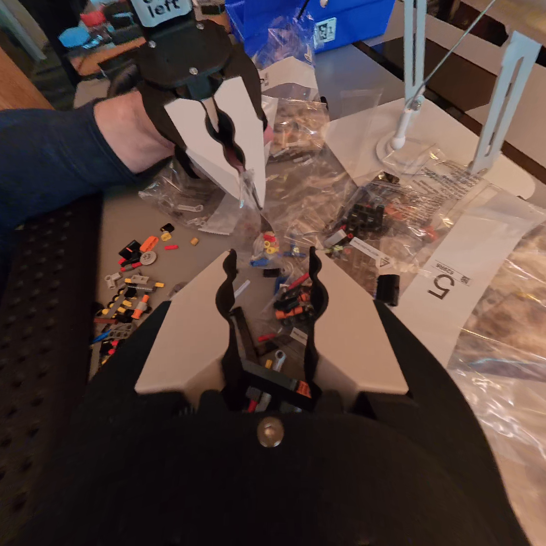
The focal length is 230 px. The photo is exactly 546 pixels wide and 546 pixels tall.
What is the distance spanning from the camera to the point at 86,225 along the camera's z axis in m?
0.29

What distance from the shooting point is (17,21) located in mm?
2519

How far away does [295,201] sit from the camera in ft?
0.91

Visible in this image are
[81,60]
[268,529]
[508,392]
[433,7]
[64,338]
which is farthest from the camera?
[433,7]

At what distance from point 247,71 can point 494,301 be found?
0.809ft

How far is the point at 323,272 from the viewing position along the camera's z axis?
4.28 inches

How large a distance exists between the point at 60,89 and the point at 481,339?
12.185ft

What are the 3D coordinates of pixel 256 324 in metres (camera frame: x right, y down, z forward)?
(-0.016, 0.049, 0.219)

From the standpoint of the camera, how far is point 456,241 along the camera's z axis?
178 millimetres

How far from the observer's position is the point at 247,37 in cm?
40.0

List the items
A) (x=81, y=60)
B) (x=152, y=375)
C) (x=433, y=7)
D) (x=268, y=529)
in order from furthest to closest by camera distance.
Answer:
(x=433, y=7) > (x=81, y=60) > (x=152, y=375) > (x=268, y=529)

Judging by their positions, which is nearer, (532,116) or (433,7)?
(532,116)

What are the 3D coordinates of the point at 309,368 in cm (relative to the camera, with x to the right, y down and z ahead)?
(1.3, 3.4, 8.0)

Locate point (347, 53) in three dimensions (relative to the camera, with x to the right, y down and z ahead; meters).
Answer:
(0.143, -0.420, 0.439)

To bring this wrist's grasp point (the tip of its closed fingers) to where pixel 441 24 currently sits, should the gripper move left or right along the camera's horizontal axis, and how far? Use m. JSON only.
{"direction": "right", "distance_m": 0.327}

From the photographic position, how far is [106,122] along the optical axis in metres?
0.24

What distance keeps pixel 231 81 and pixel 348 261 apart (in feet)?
0.55

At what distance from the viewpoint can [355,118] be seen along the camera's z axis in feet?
1.11

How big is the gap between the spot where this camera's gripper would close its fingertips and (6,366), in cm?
26.8

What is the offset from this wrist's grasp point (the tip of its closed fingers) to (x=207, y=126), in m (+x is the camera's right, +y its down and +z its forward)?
(-0.049, -0.095, 0.019)

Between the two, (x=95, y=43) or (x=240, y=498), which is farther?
(x=95, y=43)

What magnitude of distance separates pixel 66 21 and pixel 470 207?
1.42m

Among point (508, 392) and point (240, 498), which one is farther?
point (508, 392)

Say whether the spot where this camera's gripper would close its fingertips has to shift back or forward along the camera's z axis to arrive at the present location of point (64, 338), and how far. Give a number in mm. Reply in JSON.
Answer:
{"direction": "forward", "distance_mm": 61}

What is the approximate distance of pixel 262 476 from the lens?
43 mm

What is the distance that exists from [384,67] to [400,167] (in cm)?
28.8

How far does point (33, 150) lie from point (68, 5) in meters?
1.08
